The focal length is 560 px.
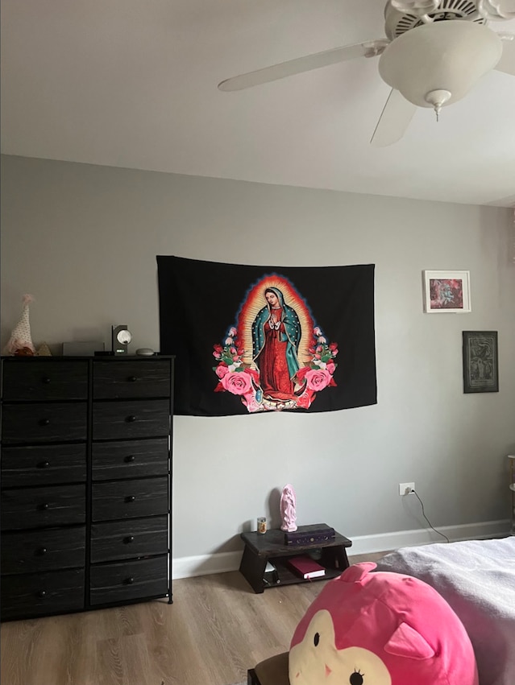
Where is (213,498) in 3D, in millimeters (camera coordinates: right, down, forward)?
(-271, 973, 3482)

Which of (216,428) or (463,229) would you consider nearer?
(216,428)

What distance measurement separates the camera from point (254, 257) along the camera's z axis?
359 cm

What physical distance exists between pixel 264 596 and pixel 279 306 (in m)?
1.73

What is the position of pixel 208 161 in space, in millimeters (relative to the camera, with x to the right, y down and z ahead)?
(-283, -1045, 3227)

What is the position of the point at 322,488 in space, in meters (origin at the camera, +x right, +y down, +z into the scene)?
(0.43, 0.97, 3.72)

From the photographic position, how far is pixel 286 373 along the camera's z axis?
3.62 metres

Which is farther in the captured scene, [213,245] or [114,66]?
[213,245]

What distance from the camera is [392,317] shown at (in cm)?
391

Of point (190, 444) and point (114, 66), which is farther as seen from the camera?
point (190, 444)

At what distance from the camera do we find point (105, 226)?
3.31 m

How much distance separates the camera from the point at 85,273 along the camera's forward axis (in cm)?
326

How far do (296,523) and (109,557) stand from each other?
1.26 m

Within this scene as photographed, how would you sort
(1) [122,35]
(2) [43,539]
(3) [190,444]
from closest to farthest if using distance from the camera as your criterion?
1. (1) [122,35]
2. (2) [43,539]
3. (3) [190,444]

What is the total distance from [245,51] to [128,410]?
5.98ft

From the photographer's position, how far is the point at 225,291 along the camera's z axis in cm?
349

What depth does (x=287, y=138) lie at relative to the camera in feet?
9.54

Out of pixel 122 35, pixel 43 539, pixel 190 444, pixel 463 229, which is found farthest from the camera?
pixel 463 229

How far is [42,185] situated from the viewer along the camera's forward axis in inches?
126

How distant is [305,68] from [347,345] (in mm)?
2278

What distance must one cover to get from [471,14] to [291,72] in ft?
1.71

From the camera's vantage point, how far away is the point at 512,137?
2937 mm

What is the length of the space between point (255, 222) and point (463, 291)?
5.39ft
